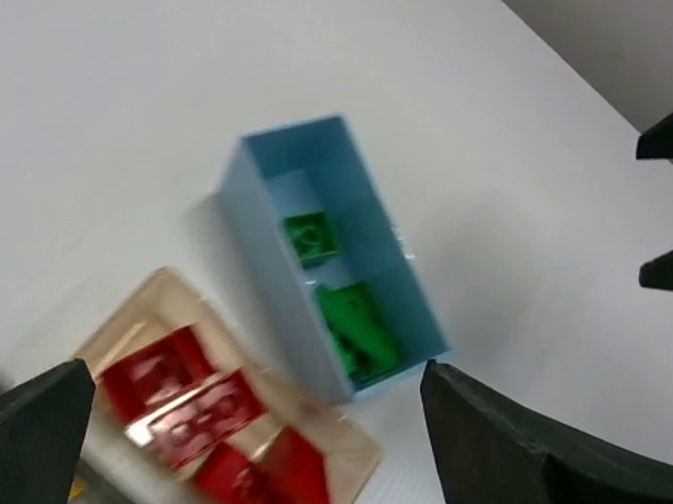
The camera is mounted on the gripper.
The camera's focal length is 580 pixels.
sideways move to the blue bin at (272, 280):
Right 0.3 centimeters
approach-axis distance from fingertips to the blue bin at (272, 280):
16.2 centimeters
